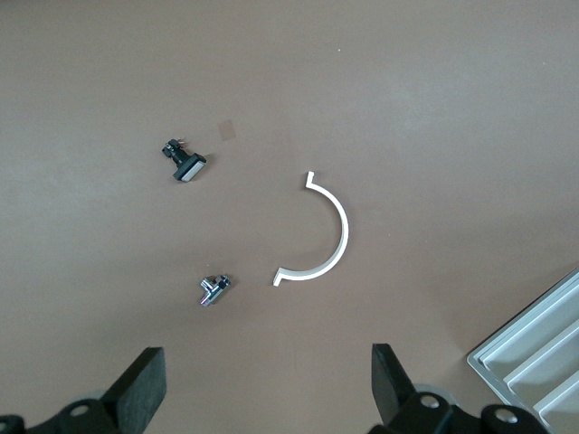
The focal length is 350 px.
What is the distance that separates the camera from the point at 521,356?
1.860ft

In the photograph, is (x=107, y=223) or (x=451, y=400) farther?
(x=451, y=400)

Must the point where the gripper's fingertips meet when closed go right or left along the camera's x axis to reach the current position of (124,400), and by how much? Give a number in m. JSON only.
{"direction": "left", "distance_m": 0.045}

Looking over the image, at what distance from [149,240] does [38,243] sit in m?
0.188

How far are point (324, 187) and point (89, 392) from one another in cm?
54.9

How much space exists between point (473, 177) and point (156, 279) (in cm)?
55.4

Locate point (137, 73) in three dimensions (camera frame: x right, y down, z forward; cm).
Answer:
(-24.5, -23.2, 54.8)

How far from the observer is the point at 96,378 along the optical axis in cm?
61.3

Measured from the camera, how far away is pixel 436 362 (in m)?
0.612

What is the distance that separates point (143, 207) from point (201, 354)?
27.2 centimetres

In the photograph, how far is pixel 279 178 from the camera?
0.570 metres

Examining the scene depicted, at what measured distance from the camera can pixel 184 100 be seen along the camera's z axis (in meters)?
0.554

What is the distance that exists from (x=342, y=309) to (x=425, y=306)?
0.143m

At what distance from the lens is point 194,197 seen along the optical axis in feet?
1.882

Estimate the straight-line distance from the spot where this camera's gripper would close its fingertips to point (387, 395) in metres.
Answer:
0.060

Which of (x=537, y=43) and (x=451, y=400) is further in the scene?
(x=451, y=400)

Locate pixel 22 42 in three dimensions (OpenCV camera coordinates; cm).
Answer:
(-42.0, -27.7, 54.2)

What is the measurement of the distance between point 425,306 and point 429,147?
0.266 m

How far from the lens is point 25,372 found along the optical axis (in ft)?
1.999

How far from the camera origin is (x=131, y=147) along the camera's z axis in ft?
1.848

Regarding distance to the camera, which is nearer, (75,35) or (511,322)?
(75,35)

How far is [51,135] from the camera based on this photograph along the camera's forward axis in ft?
1.837

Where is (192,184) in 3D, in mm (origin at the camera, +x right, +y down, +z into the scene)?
(-163, -59, 571)

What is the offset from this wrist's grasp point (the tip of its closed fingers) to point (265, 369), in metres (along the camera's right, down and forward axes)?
(-0.037, 0.198, 0.448)

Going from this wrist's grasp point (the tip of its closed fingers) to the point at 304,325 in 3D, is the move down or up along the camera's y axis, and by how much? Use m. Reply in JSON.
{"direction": "down", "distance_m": 0.118}
